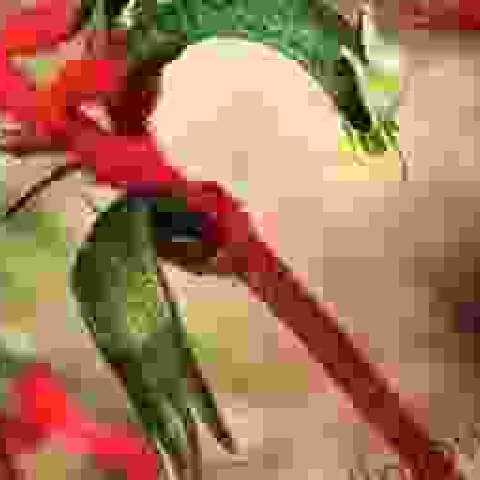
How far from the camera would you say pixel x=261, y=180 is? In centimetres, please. 43.5
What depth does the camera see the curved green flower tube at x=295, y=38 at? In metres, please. 0.422
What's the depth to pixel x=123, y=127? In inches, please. 17.1
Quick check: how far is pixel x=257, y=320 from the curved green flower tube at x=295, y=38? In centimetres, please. 5.1
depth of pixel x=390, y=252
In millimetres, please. 432
